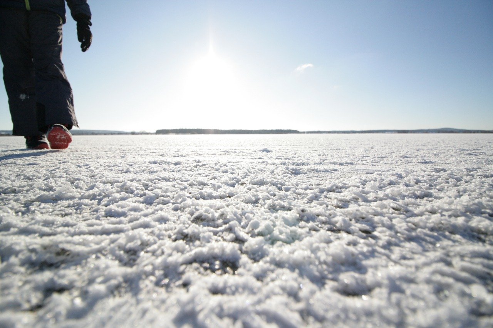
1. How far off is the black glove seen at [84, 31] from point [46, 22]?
0.20 m
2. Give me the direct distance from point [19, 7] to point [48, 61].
0.30 m
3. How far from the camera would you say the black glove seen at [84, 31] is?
1.55 m
